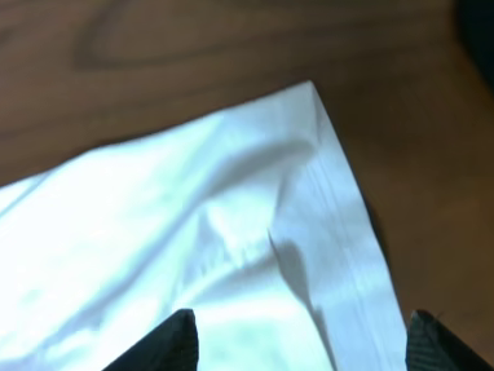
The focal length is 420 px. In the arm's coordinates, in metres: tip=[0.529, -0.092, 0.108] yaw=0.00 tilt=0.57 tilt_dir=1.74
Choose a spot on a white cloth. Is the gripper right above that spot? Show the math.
White cloth: at (201, 217)
Where the gripper would land: (327, 290)
Gap right in the picture ≈ -0.065 m
Gap up in the picture ≈ 0.035 m
Picture right, in the arm's axes = (cos(yaw), sin(yaw)) = (cos(0.00), sin(0.00)) = (1.000, 0.000)
Picture up, in the arm's axes = (-sin(yaw), cos(yaw)) = (0.000, 1.000)
Move = gap right × picture right + gap up × picture up = -0.065 × (1.000, 0.000) + 0.035 × (0.000, 1.000) = (-0.065, 0.035) m
New position = tip + move = (0.529, -0.092) + (-0.065, 0.035) = (0.464, -0.057) m
Length of the move = √((-0.065)² + 0.035²) = 0.074 m
Lined up (within 0.02 m)? 0.074 ≥ 0.02, so no
